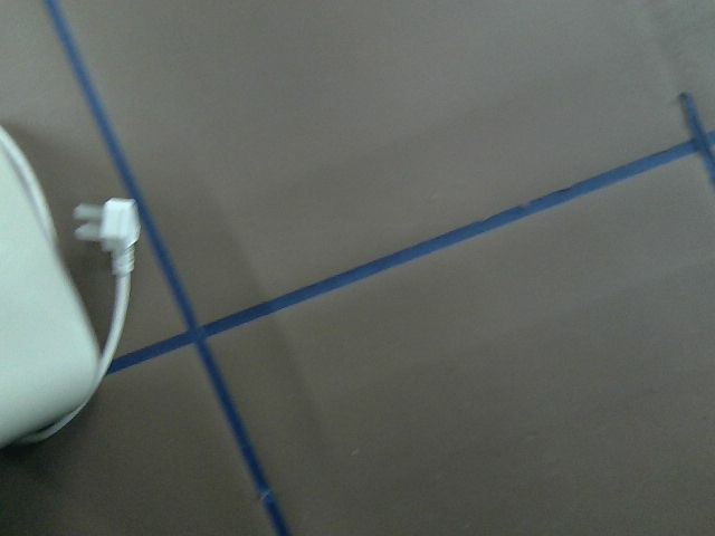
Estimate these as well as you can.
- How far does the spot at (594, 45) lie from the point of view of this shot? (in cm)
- Depth: 37 centimeters.
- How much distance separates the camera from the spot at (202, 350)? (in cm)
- That's 39 centimeters.
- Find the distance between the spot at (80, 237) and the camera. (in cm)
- About 39 centimeters from the camera.
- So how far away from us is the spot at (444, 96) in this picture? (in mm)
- Depth: 379 millimeters.
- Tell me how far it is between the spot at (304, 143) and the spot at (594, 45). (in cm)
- 22 centimeters or so.
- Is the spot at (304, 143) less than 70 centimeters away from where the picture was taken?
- yes
